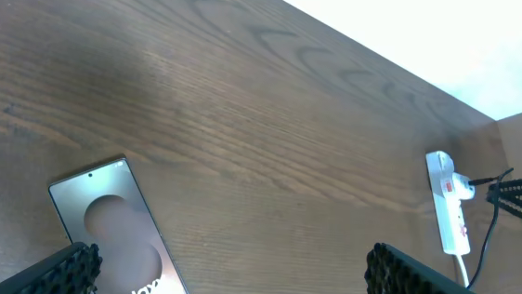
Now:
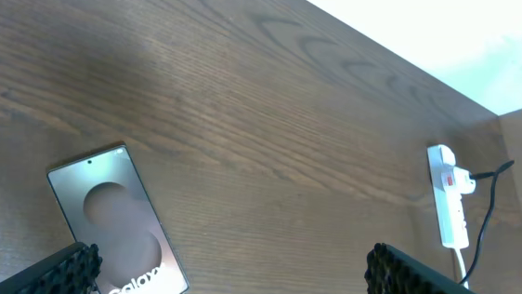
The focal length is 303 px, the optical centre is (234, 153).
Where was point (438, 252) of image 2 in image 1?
[440, 258]
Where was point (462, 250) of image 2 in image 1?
[463, 257]
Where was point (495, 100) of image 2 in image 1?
[492, 105]
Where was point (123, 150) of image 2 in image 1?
[123, 162]
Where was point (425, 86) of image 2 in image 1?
[422, 94]
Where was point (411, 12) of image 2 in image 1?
[406, 21]
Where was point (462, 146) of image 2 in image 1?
[460, 152]
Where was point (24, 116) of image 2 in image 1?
[26, 131]
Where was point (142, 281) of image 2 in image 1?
[143, 293]
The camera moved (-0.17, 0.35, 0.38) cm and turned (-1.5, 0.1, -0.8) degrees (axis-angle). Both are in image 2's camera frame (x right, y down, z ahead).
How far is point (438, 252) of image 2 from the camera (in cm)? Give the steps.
Match in image 1: (440, 258)
Lens distortion: small
Corrected for the turn = (440, 258) rotated by (1.5, -0.1, 0.8) degrees = (436, 252)
Parallax in x = 436 − 438 = -2 px, too small to triangulate
Estimated depth ≈ 56.9 cm
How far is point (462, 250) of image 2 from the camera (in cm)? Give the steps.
Match in image 1: (463, 257)
Lens distortion: small
Corrected for the turn = (463, 257) rotated by (1.5, -0.1, 0.8) degrees = (459, 251)
Parallax in x = 459 − 462 = -3 px, too small to triangulate
Estimated depth ≈ 61.6 cm
